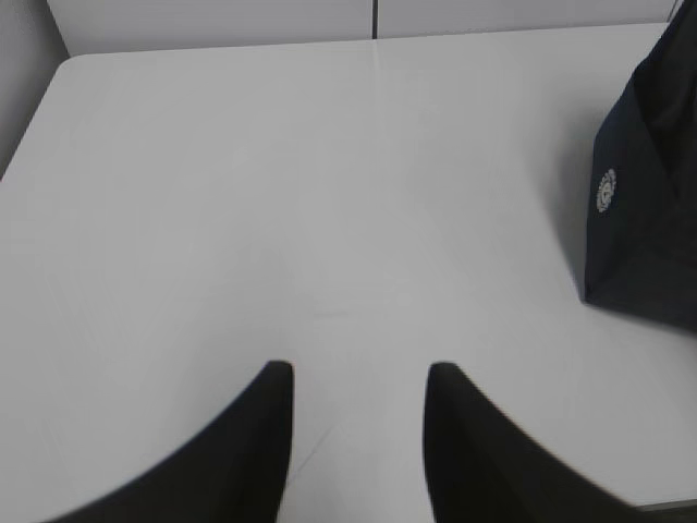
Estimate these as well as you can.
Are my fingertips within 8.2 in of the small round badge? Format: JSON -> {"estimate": false}
